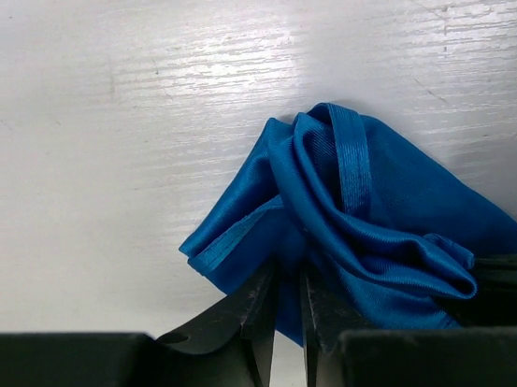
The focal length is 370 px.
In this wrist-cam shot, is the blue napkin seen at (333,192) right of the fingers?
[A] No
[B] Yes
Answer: B
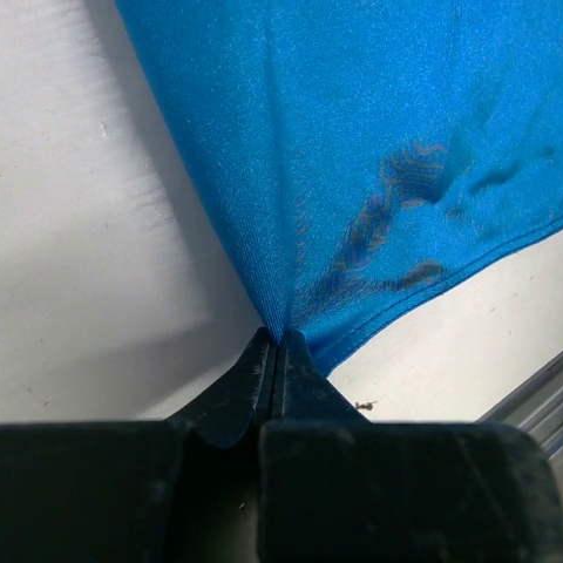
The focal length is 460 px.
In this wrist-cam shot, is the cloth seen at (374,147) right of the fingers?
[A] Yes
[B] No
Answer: A
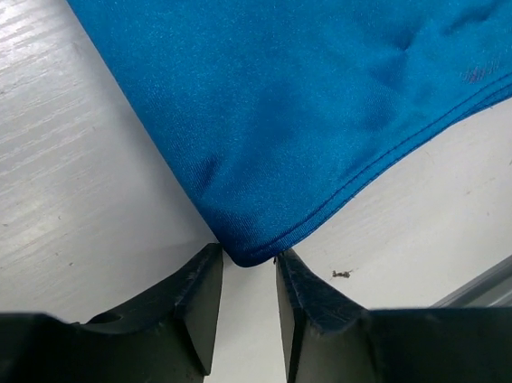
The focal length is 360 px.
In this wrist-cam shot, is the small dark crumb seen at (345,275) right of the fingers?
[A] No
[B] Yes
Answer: B
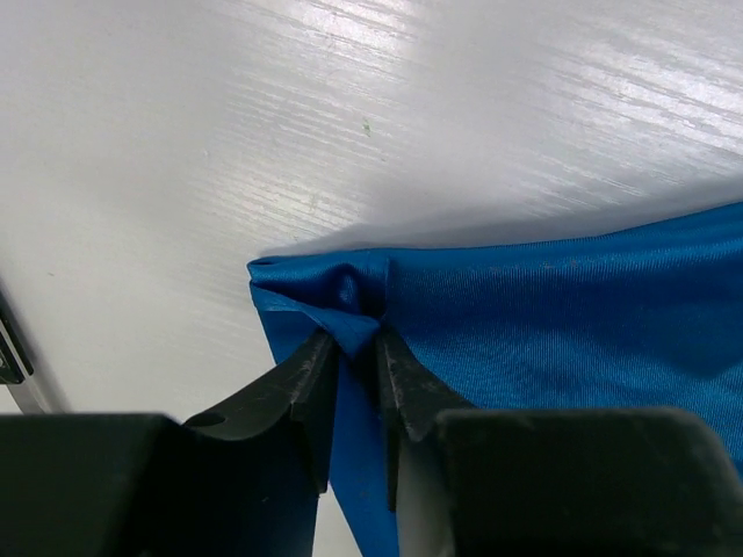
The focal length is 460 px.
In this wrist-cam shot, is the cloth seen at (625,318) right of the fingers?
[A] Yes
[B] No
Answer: A
